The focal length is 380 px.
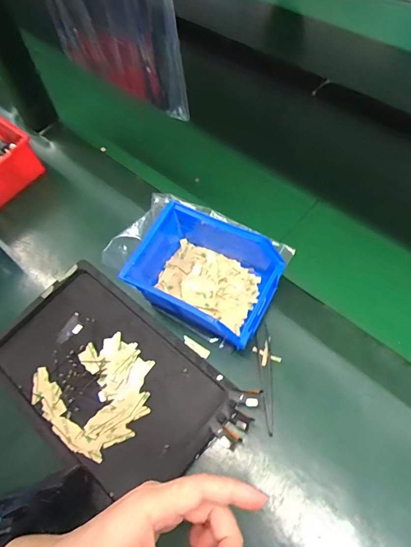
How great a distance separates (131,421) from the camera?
37.6 centimetres

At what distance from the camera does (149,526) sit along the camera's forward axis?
8.75 inches

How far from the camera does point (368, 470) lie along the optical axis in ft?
1.13

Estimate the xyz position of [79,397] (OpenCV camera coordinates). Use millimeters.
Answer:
(-130, 129, 391)

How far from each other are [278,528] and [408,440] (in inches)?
5.65

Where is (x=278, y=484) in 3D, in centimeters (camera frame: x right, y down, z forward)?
(6.7, 19.3, 34.6)

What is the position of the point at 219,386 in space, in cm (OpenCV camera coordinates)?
(1.4, 11.3, 37.9)

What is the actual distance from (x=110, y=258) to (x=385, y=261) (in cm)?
34.6

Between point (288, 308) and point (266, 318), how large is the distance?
0.093 ft

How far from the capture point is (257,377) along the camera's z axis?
1.296 ft

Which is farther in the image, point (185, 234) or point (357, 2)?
point (357, 2)

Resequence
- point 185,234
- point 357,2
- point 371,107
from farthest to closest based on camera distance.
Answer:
point 357,2
point 371,107
point 185,234

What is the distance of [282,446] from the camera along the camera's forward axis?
36.0 cm

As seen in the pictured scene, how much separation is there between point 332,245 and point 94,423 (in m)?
0.35

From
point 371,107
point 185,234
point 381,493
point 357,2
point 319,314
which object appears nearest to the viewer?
point 381,493

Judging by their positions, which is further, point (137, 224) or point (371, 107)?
point (371, 107)

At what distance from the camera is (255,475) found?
351 millimetres

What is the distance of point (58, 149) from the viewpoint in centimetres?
80.7

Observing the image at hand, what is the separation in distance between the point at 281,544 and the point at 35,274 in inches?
16.58

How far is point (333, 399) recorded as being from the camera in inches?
14.82

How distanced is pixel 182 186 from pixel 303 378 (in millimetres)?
545

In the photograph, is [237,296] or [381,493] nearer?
[381,493]

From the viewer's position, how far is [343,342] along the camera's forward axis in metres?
0.41
